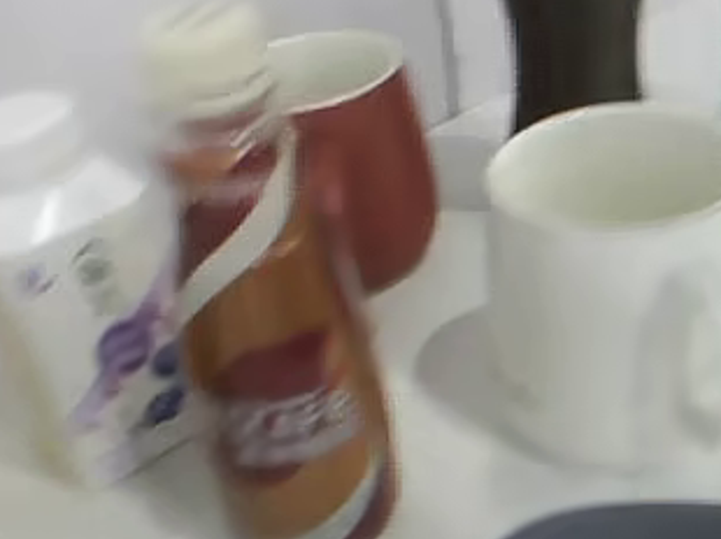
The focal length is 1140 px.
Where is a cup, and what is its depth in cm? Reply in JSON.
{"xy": [631, 340], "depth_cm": 33.2}
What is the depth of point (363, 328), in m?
0.322
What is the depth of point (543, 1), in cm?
43.4
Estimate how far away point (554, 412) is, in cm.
35.8
